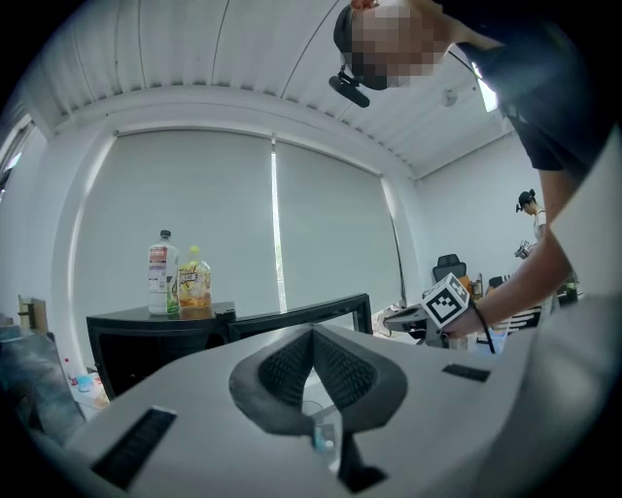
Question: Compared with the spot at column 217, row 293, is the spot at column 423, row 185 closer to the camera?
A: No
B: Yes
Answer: A

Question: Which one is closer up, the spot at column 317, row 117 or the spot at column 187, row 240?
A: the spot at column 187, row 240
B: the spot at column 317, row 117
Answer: A

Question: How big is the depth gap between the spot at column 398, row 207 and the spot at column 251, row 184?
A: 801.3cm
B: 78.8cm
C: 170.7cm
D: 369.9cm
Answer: B

